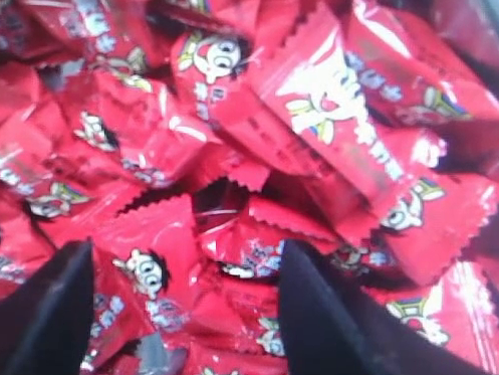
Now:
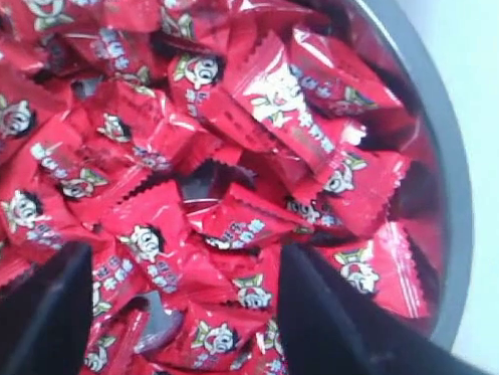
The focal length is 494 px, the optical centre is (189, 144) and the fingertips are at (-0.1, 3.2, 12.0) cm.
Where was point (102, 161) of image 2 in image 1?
[81, 173]
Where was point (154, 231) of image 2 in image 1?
[157, 260]
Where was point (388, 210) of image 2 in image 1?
[466, 253]
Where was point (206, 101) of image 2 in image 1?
[222, 101]
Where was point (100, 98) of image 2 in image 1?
[75, 92]
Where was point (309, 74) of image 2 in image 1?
[374, 67]
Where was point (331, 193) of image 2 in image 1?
[391, 230]
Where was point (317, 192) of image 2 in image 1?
[372, 228]
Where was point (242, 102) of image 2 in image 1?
[274, 104]
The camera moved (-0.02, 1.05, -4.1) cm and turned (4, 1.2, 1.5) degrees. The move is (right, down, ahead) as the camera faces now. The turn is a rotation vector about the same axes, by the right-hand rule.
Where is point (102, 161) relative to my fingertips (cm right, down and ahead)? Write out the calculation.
Same point in image 1: (81, 173)
Lens distortion: small
Corrected for the turn = (81, 173) rotated by (-4, -1.2, -1.5) degrees = (71, 211)
Parallax in y = 211 - 161 = 50 px
Pixels from centre = 211 - 144 = 67 px
Depth = (focal length * move down - pixels from centre * move ahead) / parallax = (494 * 1.05 - 67 * (-4.1)) / 50 = (518.7 - (-274.7)) / 50 = 793.4 / 50 = 15.9 cm
Right of the camera = (x - centre x) * depth / focal length = (102 - 189) * 15.9 / 494 = -2.8 cm
Down from the camera = (y - centre y) * depth / focal length = (161 - 144) * 15.9 / 494 = 0.5 cm
Offset = (right, down, depth) - fingertips = (-2.8, 0.5, 15.9) - (-0.1, 3.2, 12.0) = (-2.7, -2.7, 3.9) cm
Is that point where the fingertips would close? no
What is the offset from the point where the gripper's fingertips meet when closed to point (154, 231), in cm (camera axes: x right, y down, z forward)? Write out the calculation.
Same point in image 1: (157, 260)
Lens distortion: small
Corrected for the turn = (157, 260) rotated by (-4, -1.2, -1.5) degrees = (149, 298)
Parallax in y = 298 - 231 = 67 px
Pixels from centre = 298 - 144 = 154 px
Depth = (focal length * move down - pixels from centre * move ahead) / parallax = (494 * 1.05 - 154 * (-4.1)) / 67 = (518.7 - (-631.4)) / 67 = 1150.1 / 67 = 17.2 cm
Right of the camera = (x - centre x) * depth / focal length = (154 - 189) * 17.2 / 494 = -1.2 cm
Down from the camera = (y - centre y) * depth / focal length = (231 - 144) * 17.2 / 494 = 3.0 cm
Offset = (right, down, depth) - fingertips = (-1.2, 3.0, 17.2) - (-0.1, 3.2, 12.0) = (-1.1, -0.2, 5.2) cm
Is that point where the fingertips would close? no
